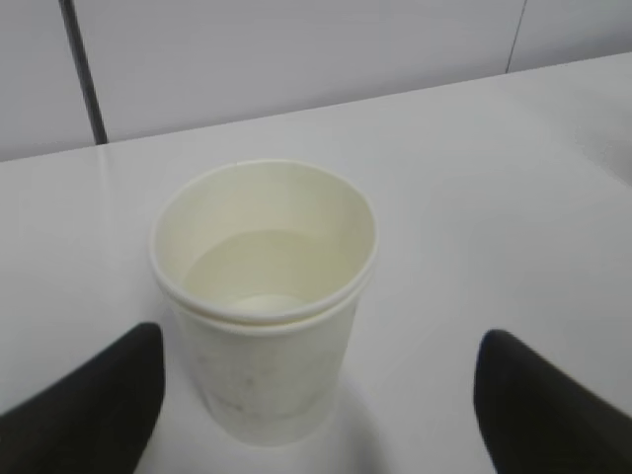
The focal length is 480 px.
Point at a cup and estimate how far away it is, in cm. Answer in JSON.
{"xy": [264, 246], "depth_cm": 19.7}
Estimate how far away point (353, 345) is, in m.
0.21
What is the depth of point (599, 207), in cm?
30.6
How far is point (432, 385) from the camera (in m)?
0.20
